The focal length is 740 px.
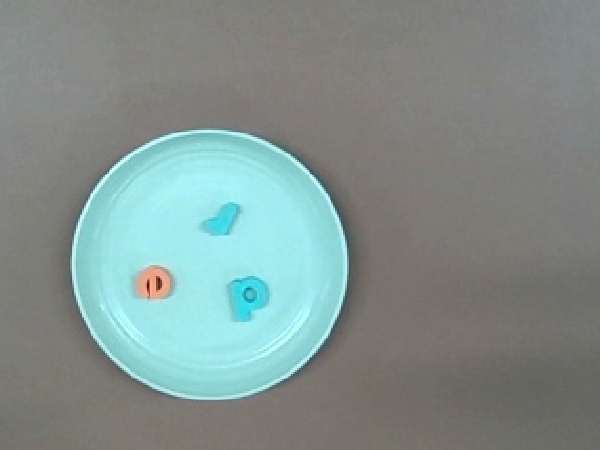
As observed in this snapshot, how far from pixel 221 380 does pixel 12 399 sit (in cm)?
16.7

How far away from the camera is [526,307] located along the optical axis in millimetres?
571

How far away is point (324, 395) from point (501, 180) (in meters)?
0.211

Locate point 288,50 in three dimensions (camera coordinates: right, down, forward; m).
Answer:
(-0.009, -0.126, 0.539)

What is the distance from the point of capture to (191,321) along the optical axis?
55.2 cm

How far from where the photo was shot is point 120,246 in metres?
0.541

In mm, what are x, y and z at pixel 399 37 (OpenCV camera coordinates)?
(71, -135, 542)

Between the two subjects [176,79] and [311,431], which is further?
[311,431]

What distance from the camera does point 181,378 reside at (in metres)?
0.549

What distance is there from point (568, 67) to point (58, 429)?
1.554 feet

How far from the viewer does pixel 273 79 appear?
541 millimetres

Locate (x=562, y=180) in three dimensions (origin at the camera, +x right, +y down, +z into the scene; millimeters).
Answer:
(195, -33, 561)

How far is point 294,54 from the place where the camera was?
540mm

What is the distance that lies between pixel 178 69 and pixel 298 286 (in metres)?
0.182

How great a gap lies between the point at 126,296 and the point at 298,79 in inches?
8.05

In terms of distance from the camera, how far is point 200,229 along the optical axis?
54.6 cm

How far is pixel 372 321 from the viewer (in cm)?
56.6

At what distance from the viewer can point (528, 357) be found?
0.575 meters

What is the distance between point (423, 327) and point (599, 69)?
22.9 centimetres
